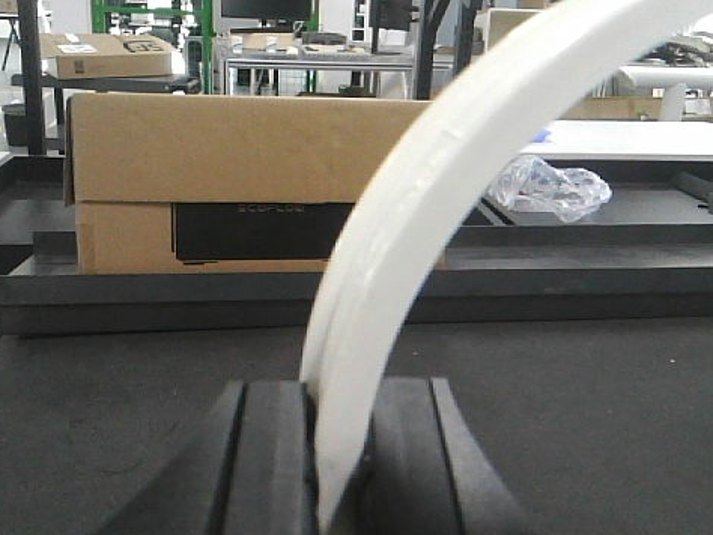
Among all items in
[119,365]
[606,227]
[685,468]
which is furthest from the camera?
[606,227]

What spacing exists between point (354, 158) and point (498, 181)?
31.76 inches

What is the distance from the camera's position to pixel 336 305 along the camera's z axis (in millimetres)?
94

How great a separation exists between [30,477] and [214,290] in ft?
1.006

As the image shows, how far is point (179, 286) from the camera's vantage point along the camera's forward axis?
2.918ft

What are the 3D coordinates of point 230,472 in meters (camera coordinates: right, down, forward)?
(-0.014, 0.023, 0.086)

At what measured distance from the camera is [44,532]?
0.604 metres

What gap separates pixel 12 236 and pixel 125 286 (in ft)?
2.001

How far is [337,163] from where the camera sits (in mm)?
907

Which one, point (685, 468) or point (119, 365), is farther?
point (119, 365)

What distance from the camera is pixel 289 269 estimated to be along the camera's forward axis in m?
0.934

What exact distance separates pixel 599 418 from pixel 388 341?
77.7 centimetres

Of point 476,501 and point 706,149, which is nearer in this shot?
point 476,501

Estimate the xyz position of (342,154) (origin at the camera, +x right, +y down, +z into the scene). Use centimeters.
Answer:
(-1.7, -13.9, 90.5)

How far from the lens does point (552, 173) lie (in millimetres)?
1764

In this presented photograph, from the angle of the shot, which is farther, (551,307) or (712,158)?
(712,158)

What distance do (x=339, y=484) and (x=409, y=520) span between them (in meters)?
0.012

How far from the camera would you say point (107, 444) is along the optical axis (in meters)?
0.711

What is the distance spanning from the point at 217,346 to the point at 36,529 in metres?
0.322

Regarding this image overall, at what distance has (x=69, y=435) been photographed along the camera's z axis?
72.3cm

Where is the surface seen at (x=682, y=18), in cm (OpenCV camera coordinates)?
(3.9, -3.0, 8.9)

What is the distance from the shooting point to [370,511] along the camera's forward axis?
83mm

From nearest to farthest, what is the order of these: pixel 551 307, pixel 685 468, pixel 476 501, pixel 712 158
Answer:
pixel 476 501
pixel 685 468
pixel 551 307
pixel 712 158
